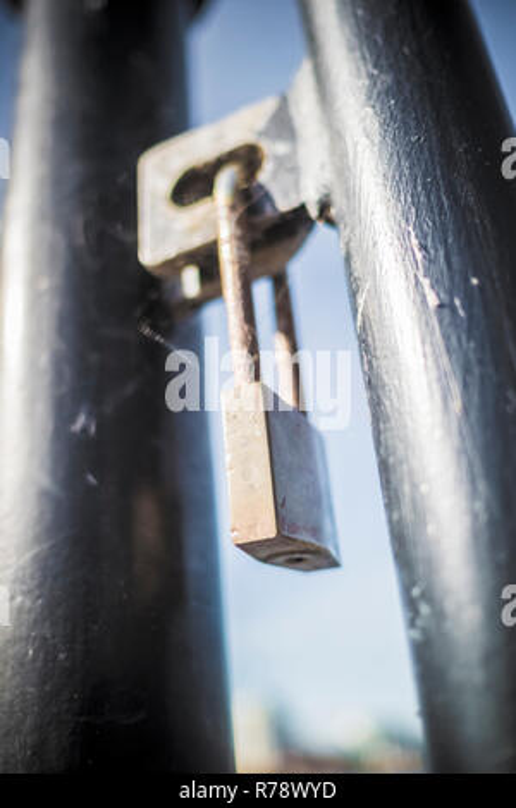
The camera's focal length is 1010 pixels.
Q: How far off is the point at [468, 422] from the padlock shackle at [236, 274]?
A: I'd say 91 mm.
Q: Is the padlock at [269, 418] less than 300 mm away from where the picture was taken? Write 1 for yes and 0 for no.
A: 1
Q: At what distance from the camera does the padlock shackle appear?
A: That's 265 mm.
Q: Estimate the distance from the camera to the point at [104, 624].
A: Estimated at 259 mm.
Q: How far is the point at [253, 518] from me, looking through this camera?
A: It's roughly 232 mm from the lens.
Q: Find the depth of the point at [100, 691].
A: The point at [100, 691] sits about 253 mm away.
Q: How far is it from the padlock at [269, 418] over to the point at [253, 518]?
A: Just about 24 mm.
